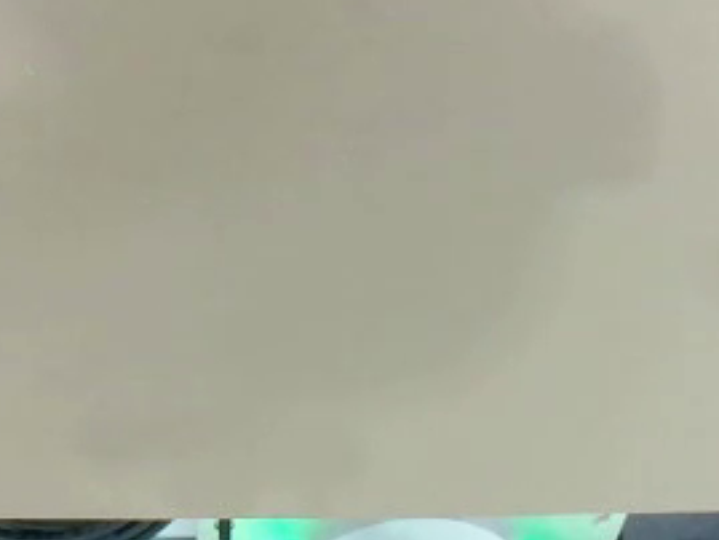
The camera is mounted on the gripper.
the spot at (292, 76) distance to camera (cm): 21.8
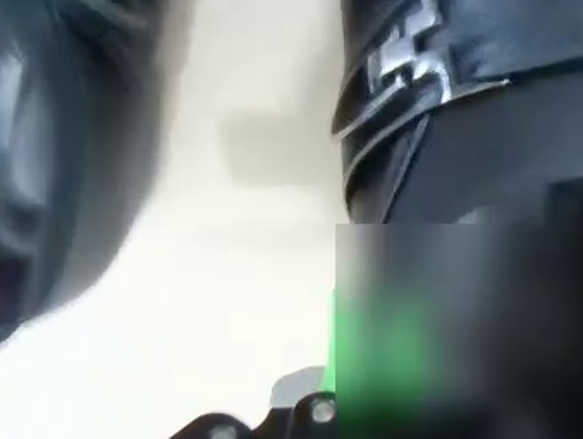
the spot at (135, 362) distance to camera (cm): 31.0
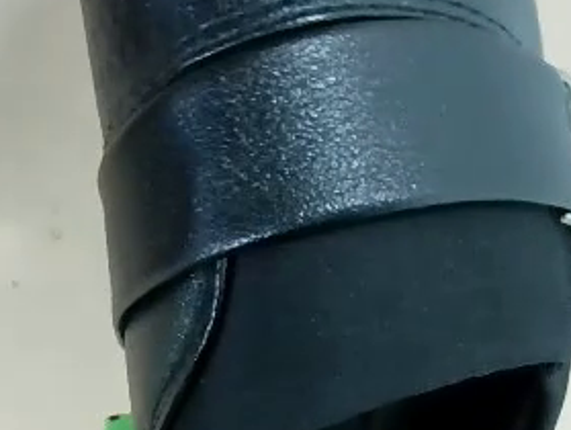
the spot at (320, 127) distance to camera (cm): 8.5
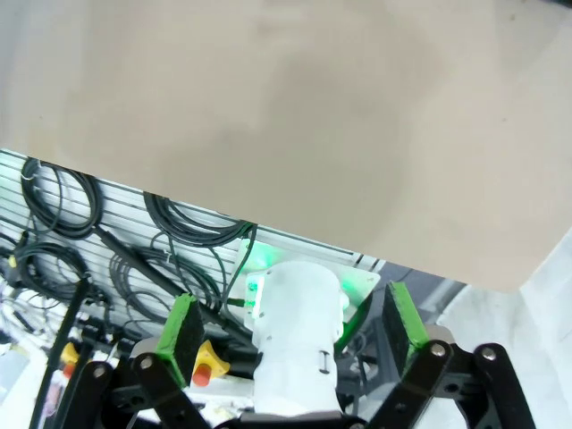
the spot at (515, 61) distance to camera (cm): 17.9
